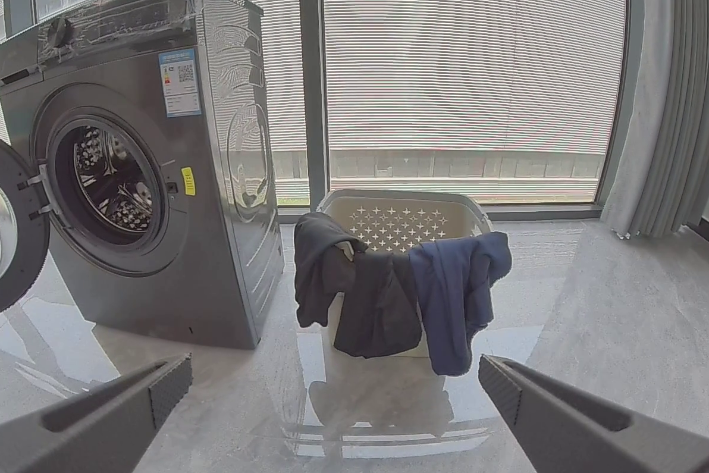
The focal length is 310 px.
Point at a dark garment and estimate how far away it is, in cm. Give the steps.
Position in the image: (380, 322)
Edges: (343, 300), (417, 310)
Span in pixels = sqrt((417 - 343)^2 + (310 - 300)^2) = 75 px
Real span: about 14.4 cm
Depth = focal length * real span / span in pixels = 310 * 14.4 / 75 = 59.5 cm
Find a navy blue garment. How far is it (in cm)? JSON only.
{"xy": [455, 271], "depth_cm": 52.4}
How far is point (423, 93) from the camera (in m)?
1.195
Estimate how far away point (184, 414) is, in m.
0.574
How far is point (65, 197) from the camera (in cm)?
60.6
